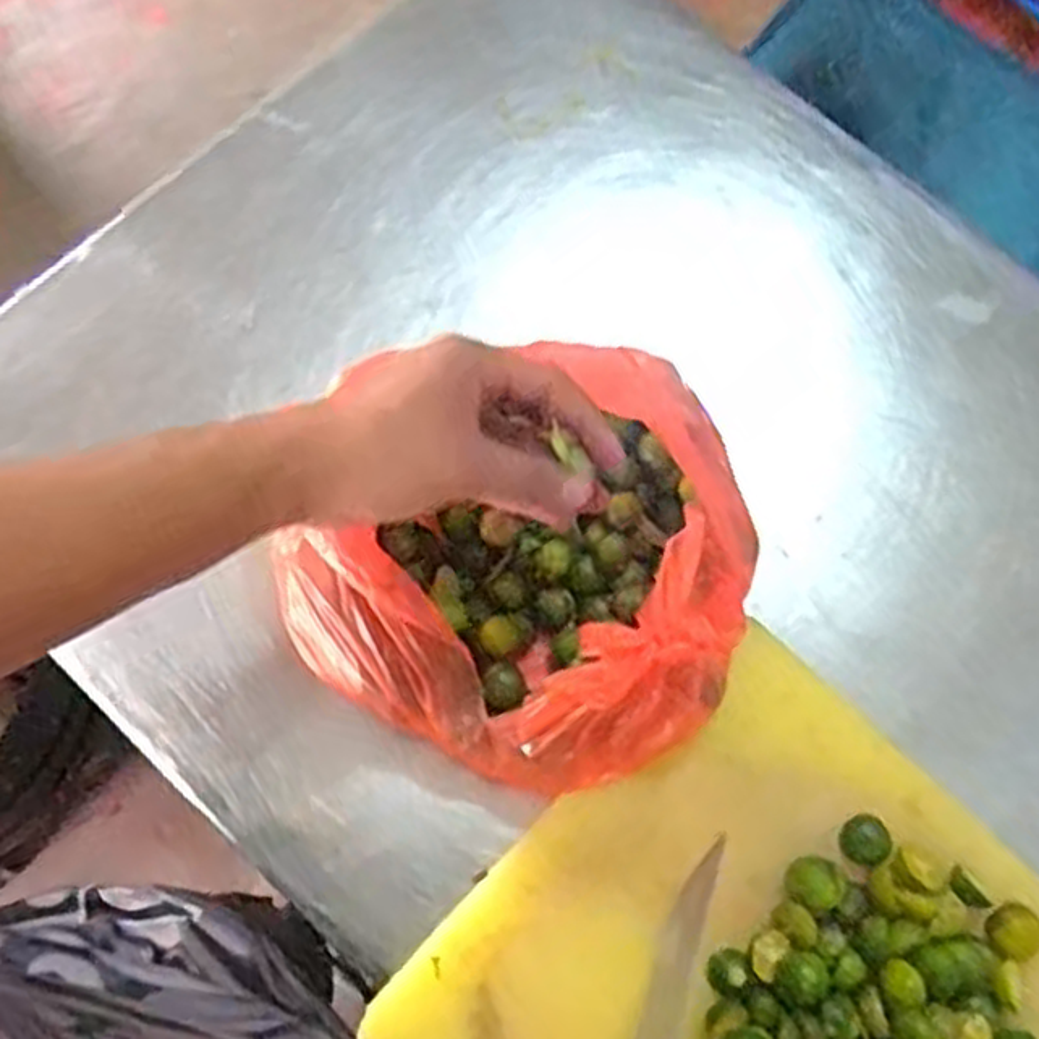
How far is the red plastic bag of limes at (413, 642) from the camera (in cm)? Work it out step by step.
Endpoints: (315, 676), (692, 390)
True size ~ 25.4 cm
Size in pixels = sqrt((692 - 315)**2 + (676 - 390)**2) = 473 px
Focal length ~ 1070 px
Depth = focal length * true size / size in pixels = 1070 * 25.4 / 473 = 57.5 cm
